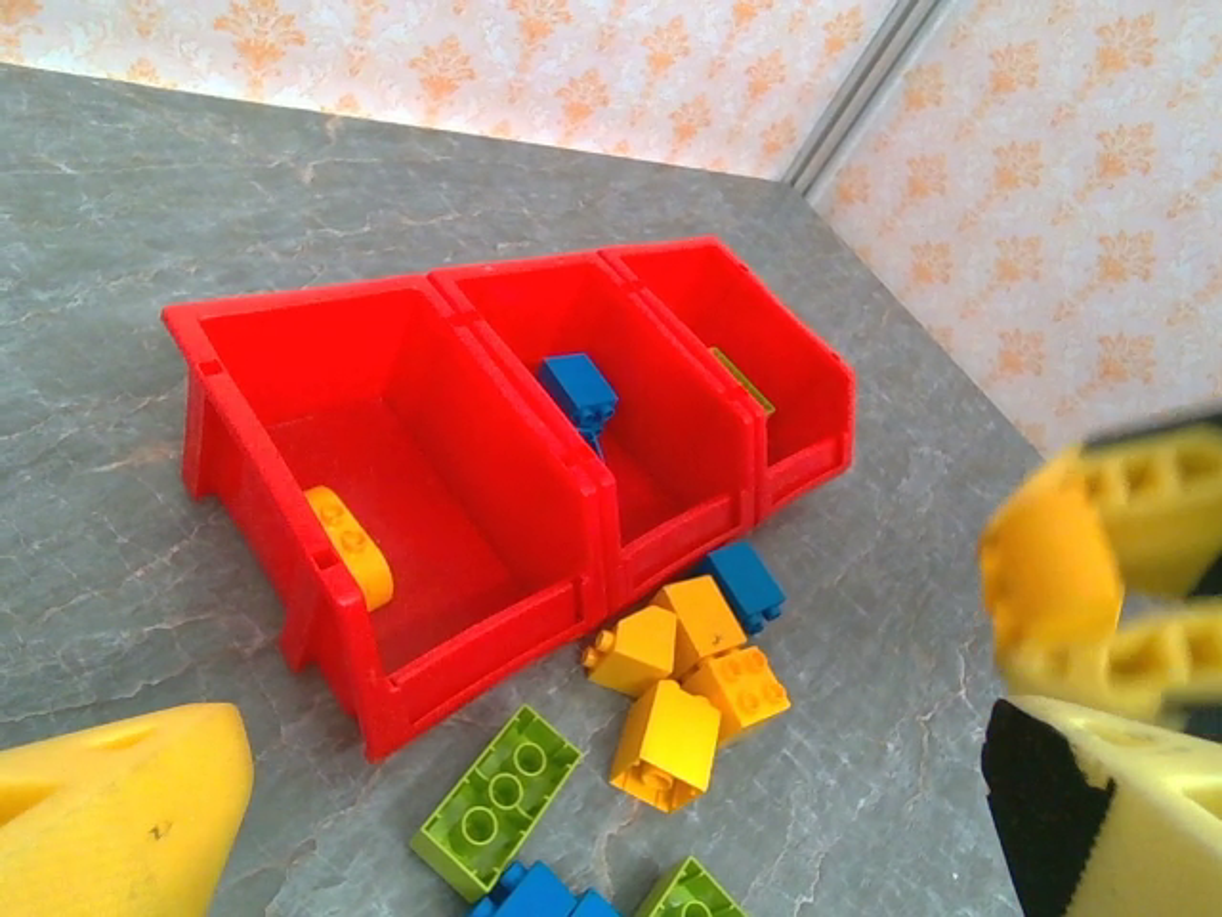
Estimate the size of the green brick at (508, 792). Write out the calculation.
Real size ≈ 6.6 cm
Edges: (441, 876), (558, 732)
Apparent size = sqrt((558 - 441)^2 + (876 - 732)^2) = 186 px
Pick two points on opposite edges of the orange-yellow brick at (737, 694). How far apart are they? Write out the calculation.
Real size ≈ 3.4 cm
Edges: (716, 657), (756, 726)
Apparent size = sqrt((756 - 716)^2 + (726 - 657)^2) = 80 px
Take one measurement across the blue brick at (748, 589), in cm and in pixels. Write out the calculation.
Real size ≈ 4.6 cm
Edges: (715, 551), (774, 619)
Apparent size = sqrt((774 - 715)^2 + (619 - 551)^2) = 90 px
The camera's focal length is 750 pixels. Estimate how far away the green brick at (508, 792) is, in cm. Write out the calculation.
Depth = focal length * real size / apparent size = 750 * 6.6 / 186 = 26.6 cm
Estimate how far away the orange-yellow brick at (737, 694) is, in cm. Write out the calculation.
Depth = focal length * real size / apparent size = 750 * 3.4 / 80 = 31.9 cm
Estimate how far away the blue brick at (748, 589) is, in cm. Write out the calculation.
Depth = focal length * real size / apparent size = 750 * 4.6 / 90 = 38.3 cm
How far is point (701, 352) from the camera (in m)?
0.416
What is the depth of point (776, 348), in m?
0.507
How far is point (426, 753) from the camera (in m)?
0.296
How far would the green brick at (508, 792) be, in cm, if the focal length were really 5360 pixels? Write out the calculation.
Depth = focal length * real size / apparent size = 5360 * 6.6 / 186 = 190.2 cm
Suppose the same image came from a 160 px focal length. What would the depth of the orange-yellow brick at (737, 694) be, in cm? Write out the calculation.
Depth = focal length * real size / apparent size = 160 * 3.4 / 80 = 6.8 cm
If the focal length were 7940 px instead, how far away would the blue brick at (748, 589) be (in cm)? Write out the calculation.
Depth = focal length * real size / apparent size = 7940 * 4.6 / 90 = 405.8 cm
